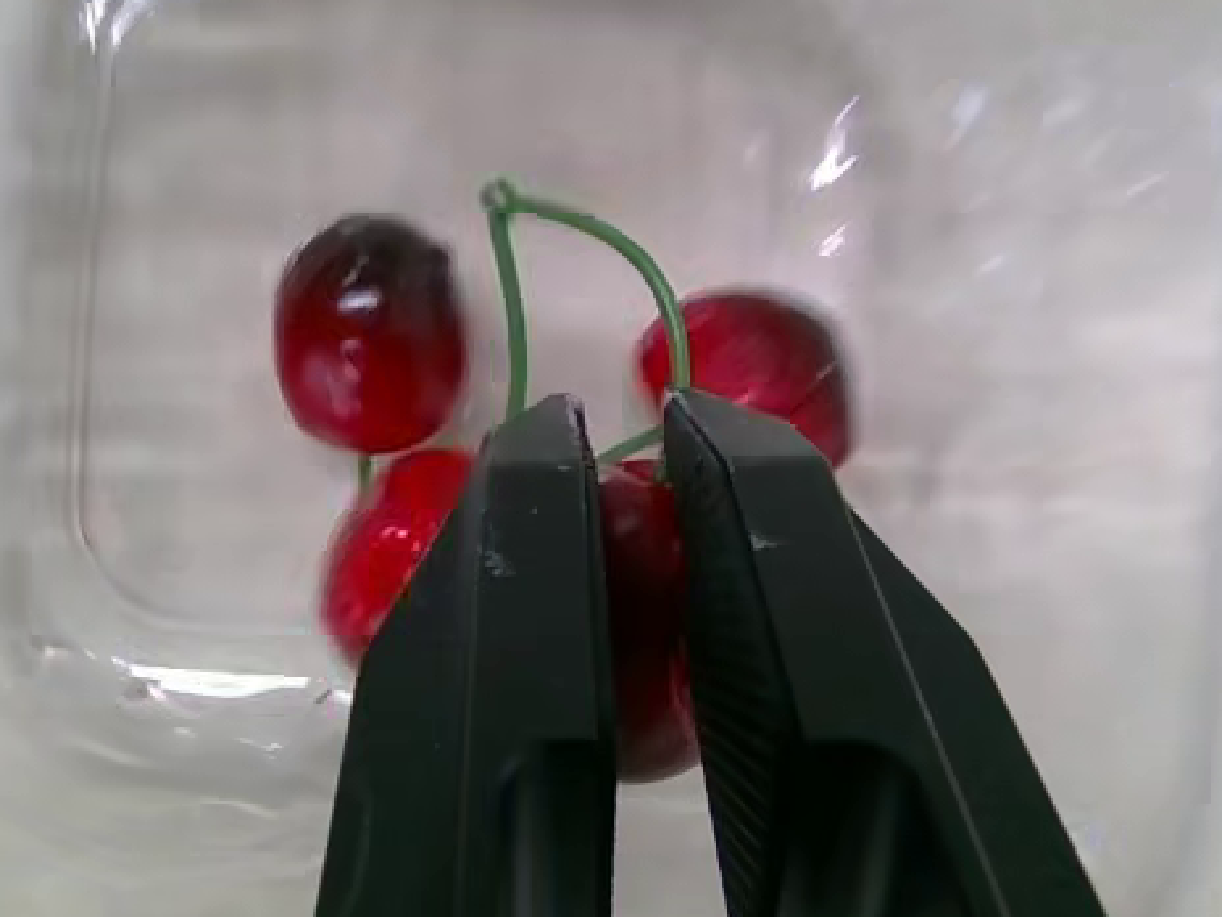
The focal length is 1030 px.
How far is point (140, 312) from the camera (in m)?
0.15
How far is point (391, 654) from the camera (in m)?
0.07
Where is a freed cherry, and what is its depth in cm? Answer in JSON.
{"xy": [393, 523], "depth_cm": 13.2}
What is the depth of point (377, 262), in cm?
13.8
